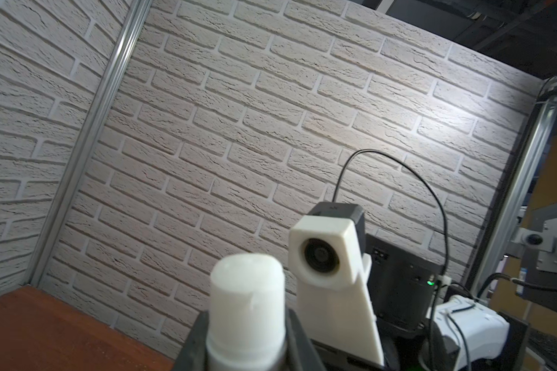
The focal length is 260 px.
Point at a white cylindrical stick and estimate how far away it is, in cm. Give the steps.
Pixel: (247, 331)
Endpoints: (209, 323), (284, 324)
Apparent size = sqrt((284 - 209)**2 + (324 - 323)**2) = 75 px
Actual size ~ 2.2 cm
Distance from the camera = focal length * actual size / apparent size = 260 * 2.2 / 75 = 7.6 cm
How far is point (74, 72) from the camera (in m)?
0.593
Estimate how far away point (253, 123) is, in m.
0.660
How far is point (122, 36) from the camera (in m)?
0.676
